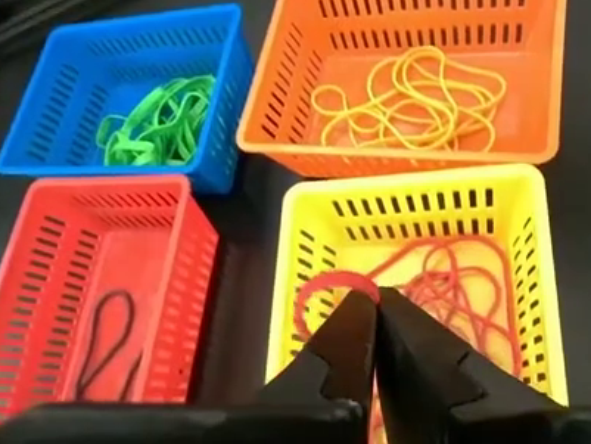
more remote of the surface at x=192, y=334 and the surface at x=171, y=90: The surface at x=171, y=90.
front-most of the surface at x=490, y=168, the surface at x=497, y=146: The surface at x=490, y=168.
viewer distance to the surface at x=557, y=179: 23.6 cm.
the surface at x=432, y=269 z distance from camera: 24.0 cm.
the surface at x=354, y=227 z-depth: 24.5 cm.
